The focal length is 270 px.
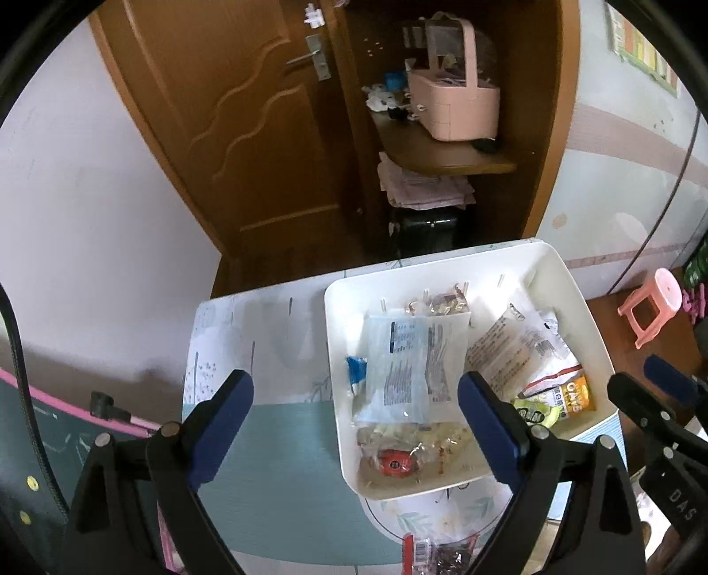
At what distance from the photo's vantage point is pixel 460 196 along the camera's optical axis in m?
0.767

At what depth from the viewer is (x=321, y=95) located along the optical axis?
2.578 ft

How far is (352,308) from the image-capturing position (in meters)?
0.360

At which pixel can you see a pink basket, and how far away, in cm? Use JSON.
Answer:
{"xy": [451, 106], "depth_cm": 44.9}

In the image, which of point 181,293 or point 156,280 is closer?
point 156,280

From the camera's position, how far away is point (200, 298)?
1.182 meters

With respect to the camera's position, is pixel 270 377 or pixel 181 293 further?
pixel 181 293

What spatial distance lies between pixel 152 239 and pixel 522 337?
120.0cm

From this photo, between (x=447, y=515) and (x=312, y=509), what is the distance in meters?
0.160

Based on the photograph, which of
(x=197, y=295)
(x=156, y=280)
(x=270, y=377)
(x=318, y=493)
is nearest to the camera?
(x=318, y=493)

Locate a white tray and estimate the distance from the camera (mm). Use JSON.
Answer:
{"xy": [336, 354], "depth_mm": 289}

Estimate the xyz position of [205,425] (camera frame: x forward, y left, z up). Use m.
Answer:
(0.070, 0.046, -0.039)

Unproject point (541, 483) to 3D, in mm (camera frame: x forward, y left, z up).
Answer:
(44, -48, -46)

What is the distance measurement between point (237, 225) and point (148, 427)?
1.086m

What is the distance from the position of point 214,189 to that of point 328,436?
3.917 feet

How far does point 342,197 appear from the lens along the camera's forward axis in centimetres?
121.4

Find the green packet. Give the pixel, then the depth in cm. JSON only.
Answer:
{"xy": [535, 414], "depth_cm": 22.6}

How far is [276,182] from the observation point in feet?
3.606

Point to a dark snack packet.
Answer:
(439, 553)

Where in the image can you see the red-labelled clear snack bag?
[394, 462]

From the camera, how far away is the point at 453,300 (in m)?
0.335

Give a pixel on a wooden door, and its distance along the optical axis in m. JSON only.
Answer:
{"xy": [248, 132], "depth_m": 0.878}

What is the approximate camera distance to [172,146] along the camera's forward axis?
2.759 feet
